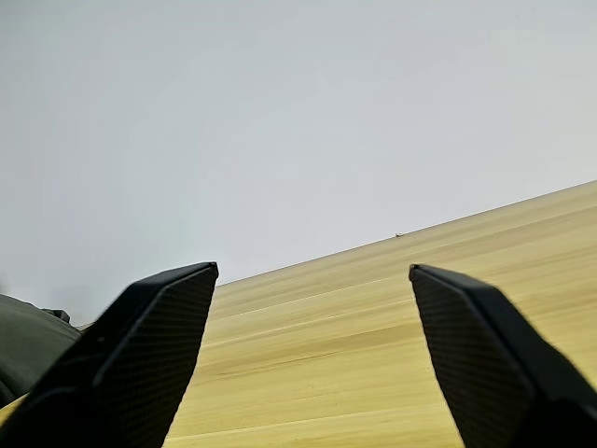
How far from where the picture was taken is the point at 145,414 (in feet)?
0.20

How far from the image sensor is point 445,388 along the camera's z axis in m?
0.08

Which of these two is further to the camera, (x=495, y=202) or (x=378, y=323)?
(x=495, y=202)

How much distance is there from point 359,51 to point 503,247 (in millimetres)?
538

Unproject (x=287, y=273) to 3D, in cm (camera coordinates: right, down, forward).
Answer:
(-3.9, 8.0, 72.6)

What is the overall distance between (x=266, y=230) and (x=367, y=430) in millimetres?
652

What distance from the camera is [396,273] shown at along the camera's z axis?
0.49m

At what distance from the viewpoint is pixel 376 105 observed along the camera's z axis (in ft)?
2.27

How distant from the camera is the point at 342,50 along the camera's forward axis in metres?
0.67

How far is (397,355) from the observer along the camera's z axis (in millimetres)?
282

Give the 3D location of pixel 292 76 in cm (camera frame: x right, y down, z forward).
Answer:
(-2.6, -41.4, 70.1)

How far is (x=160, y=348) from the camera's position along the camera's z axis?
0.07 metres

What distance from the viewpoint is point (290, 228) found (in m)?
0.80

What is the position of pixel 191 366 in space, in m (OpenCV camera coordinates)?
(-0.032, 0.036, 0.082)

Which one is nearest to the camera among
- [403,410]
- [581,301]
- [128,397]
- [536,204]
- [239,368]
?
[128,397]

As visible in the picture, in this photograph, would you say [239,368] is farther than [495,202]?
No

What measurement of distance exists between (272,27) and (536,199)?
76.2cm

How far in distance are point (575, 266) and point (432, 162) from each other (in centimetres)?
43.1

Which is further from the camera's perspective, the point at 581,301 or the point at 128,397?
the point at 581,301

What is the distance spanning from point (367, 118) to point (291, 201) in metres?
0.29

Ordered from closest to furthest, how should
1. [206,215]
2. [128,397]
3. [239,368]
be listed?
[128,397], [239,368], [206,215]

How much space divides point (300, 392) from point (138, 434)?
23.8 centimetres

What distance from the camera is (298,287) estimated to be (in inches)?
22.89
